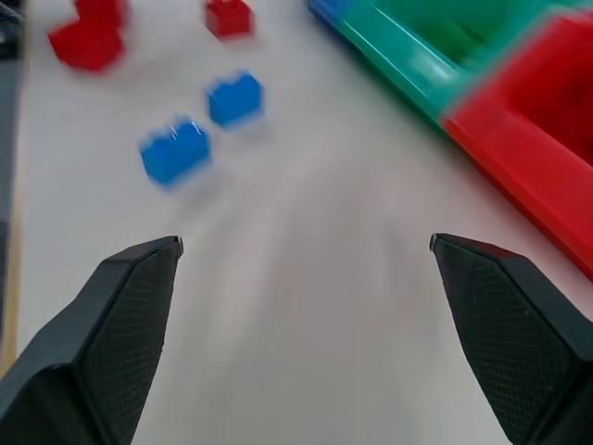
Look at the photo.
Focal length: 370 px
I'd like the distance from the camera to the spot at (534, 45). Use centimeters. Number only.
17.6
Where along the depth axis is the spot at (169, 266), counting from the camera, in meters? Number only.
0.091
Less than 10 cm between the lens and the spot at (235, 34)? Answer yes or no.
no
